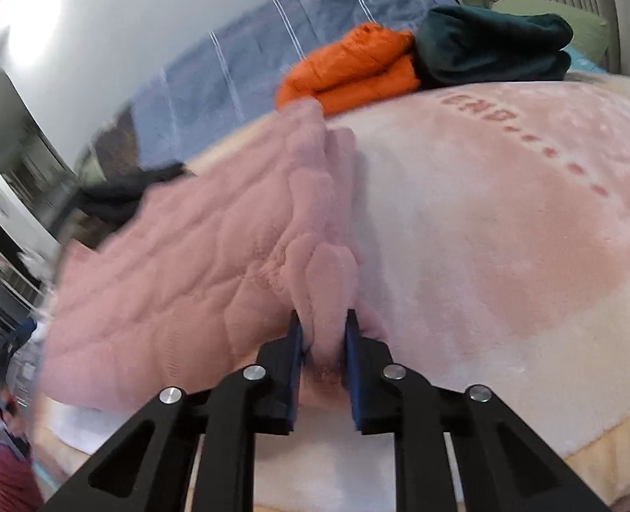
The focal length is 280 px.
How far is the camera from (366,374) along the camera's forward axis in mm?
78

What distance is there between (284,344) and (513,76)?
1.322ft

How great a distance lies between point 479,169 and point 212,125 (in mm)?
1094

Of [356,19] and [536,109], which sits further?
[356,19]

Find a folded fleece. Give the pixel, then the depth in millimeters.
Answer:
[490,49], 244 millimeters

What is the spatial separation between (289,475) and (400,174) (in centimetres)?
22.7

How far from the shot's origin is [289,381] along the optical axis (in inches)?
3.12

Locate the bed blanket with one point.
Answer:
[513, 234]

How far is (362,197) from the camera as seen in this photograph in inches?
8.84

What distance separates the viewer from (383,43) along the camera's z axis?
0.293m

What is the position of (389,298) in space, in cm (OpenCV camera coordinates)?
(4.5, 2.6, 16.4)

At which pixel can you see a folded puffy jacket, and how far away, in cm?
(353, 69), 31.7 cm

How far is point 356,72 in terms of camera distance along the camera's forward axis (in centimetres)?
32.1

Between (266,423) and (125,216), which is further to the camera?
(125,216)

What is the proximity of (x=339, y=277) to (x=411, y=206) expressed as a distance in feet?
0.368

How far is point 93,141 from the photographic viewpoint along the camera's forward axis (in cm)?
117.1

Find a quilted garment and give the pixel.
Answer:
[184,266]

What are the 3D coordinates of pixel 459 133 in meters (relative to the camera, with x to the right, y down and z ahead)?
(0.124, -0.105, 0.204)

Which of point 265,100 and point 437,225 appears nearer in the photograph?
point 437,225

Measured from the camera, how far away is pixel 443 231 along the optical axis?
166 millimetres

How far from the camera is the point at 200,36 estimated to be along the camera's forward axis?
92.2 centimetres
